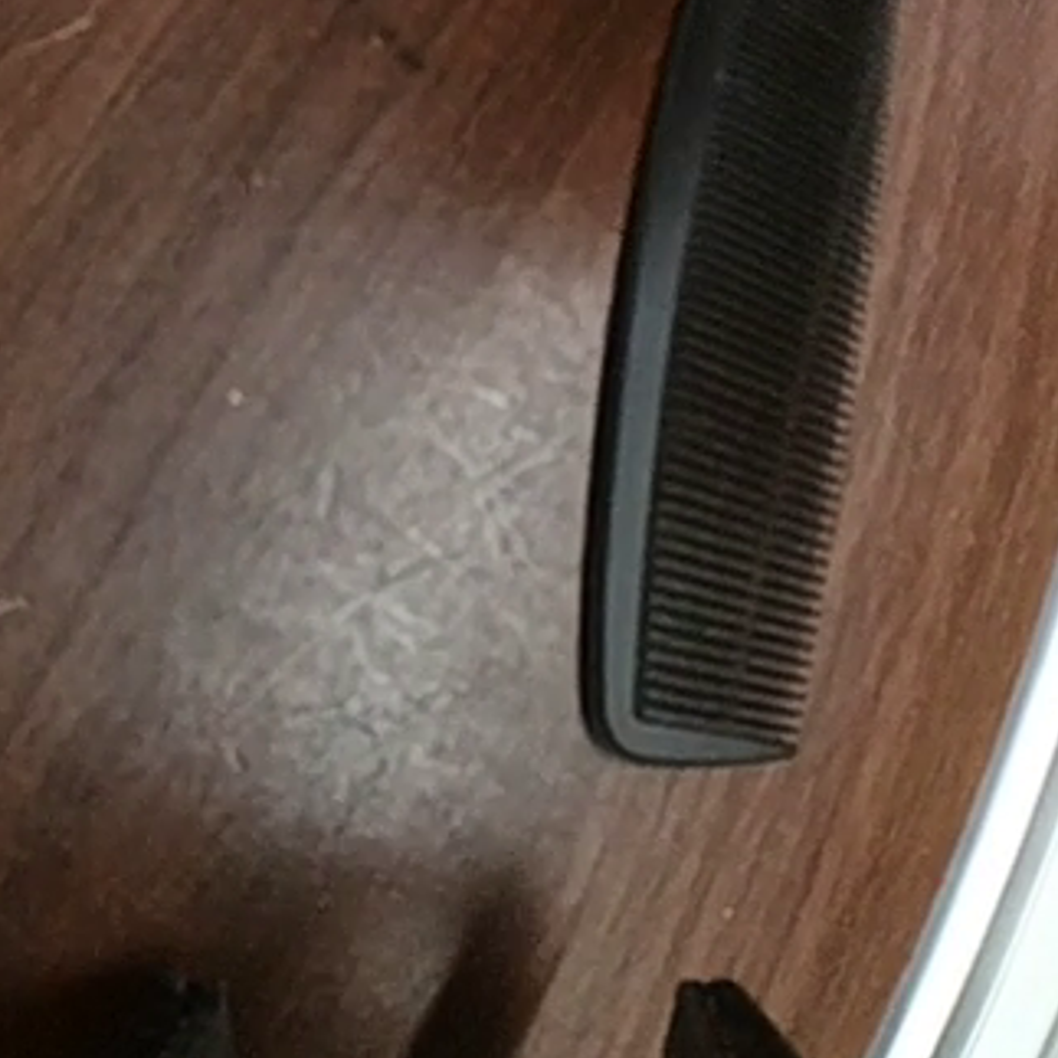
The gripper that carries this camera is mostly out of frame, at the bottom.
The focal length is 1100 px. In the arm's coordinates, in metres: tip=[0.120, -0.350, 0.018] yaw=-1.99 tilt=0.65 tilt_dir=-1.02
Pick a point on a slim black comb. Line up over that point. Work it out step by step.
Slim black comb: at (732, 342)
Spot straight below the gripper: (403, 995)
Gap right in the picture ≈ 0.039 m
Gap up in the picture ≈ 0.070 m
Picture right, in the arm's axes = (cos(yaw), sin(yaw)) = (cos(-1.99), sin(-1.99)) = (-0.407, -0.913)
Picture up, in the arm's axes = (-sin(yaw), cos(yaw)) = (0.913, -0.407)
Move = gap right · picture right + gap up · picture up = 0.039 · (-0.407, -0.913) + 0.070 · (0.913, -0.407) = (0.048, -0.064) m
Goal = tip + move = (0.120, -0.350) + (0.048, -0.064) = (0.168, -0.414) m
Length of the move = √(0.048² + (-0.064)²) = 0.080 m
Lined up to begin with (within 0.02 m)? 0.080 ≥ 0.02, so no
